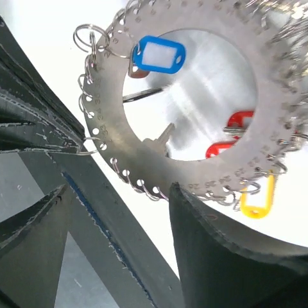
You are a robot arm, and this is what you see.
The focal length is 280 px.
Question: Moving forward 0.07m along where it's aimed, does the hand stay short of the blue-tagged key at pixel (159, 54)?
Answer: Yes

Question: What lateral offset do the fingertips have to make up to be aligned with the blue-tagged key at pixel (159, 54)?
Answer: 26mm right

